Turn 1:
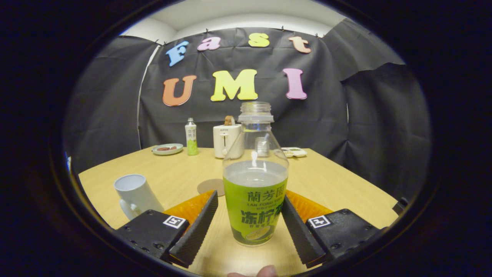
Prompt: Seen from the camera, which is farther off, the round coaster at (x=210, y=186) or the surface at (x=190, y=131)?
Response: surface at (x=190, y=131)

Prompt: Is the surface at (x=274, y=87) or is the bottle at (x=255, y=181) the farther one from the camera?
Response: surface at (x=274, y=87)

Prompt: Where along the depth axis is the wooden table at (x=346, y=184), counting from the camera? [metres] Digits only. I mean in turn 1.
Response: 0.258

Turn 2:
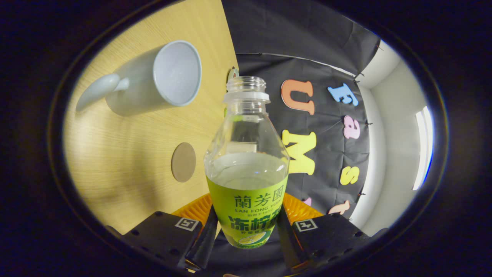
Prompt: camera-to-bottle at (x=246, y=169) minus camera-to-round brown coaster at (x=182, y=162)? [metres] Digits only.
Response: -0.223

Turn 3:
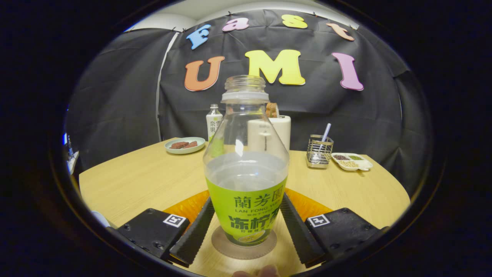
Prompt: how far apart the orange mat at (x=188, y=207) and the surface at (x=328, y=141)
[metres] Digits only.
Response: 0.417

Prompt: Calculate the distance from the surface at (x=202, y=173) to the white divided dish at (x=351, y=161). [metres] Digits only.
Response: 0.514

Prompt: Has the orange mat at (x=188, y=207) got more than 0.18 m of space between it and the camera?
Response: no

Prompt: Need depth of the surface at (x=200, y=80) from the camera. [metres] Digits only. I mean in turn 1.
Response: 0.783

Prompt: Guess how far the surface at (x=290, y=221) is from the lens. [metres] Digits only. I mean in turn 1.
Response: 0.087

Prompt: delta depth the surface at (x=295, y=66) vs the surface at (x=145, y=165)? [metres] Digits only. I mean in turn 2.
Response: 0.682

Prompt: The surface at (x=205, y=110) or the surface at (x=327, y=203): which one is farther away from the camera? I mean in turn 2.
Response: surface at (x=327, y=203)

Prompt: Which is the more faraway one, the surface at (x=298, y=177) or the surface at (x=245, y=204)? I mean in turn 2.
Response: surface at (x=298, y=177)

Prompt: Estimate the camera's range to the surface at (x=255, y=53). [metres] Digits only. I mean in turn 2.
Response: 0.819

